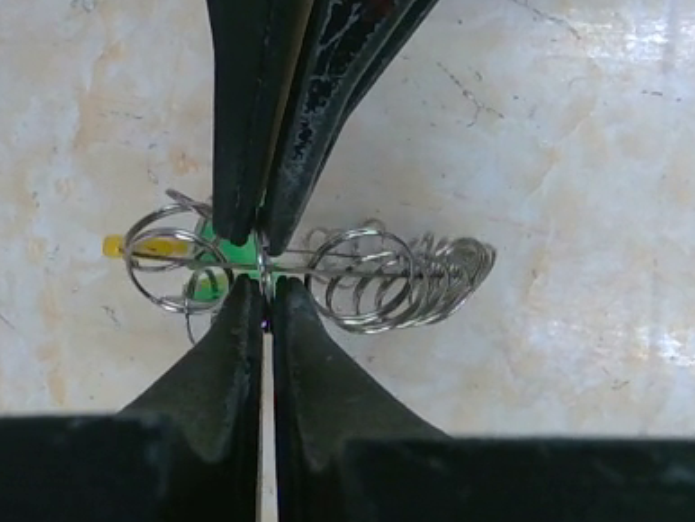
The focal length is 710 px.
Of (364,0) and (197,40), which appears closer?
(364,0)

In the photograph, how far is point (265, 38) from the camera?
0.096 meters

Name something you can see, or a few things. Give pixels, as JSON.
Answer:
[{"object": "keyring", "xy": [166, 269]}]

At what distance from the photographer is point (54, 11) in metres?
0.297

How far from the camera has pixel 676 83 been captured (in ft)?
0.841

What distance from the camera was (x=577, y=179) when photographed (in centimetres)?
26.2

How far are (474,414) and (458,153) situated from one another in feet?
0.316

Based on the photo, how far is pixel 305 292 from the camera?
0.138 meters

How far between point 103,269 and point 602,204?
0.199 metres

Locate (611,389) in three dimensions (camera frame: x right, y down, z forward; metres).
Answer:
(0.091, 0.044, 0.261)

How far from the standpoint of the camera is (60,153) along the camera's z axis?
0.296 meters

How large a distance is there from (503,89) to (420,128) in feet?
0.110

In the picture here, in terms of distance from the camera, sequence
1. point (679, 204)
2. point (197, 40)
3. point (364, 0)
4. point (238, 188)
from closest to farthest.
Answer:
point (364, 0), point (238, 188), point (679, 204), point (197, 40)

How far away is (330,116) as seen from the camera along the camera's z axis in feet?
0.342

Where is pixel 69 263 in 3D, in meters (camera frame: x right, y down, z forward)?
(-0.121, 0.001, 0.296)

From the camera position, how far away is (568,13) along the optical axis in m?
0.262

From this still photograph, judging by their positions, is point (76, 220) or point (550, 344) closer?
point (550, 344)

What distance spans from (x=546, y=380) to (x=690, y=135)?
99 mm
